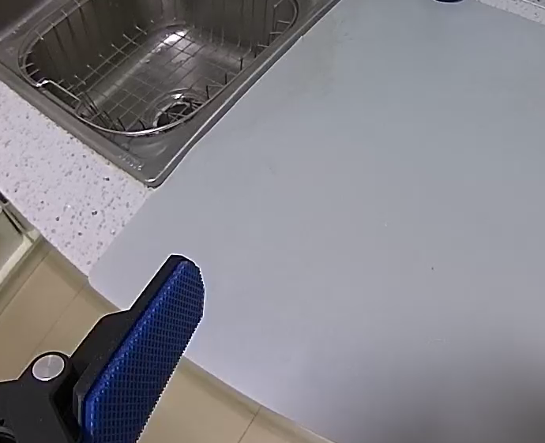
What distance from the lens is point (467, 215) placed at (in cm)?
36.1

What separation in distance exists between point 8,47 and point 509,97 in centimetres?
63.4

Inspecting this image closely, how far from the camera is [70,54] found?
634mm

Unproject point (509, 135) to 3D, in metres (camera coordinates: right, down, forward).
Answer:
(0.213, -0.075, 0.397)

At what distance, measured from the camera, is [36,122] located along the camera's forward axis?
1.553 ft

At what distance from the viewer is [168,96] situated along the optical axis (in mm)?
682

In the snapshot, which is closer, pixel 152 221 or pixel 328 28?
pixel 152 221

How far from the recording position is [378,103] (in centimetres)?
43.6

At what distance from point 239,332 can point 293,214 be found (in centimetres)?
10.4

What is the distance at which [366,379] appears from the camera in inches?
12.14

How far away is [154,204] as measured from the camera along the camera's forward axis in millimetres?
402

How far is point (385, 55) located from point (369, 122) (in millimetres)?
97

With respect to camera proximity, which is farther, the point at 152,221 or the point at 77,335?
the point at 77,335

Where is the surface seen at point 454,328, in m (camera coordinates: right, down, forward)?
(0.121, 0.078, 0.316)

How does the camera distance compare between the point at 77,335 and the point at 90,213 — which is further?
the point at 77,335

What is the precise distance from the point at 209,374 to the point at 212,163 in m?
0.179

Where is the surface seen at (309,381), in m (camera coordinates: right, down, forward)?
(0.019, 0.107, 0.313)

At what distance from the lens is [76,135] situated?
0.452 m

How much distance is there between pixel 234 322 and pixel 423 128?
0.772 ft

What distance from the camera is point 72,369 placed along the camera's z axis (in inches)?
3.18

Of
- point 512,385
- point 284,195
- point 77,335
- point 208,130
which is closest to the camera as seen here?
point 512,385

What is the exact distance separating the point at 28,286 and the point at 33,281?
0.022 m

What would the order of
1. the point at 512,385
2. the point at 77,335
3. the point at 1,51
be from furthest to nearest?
the point at 77,335, the point at 1,51, the point at 512,385
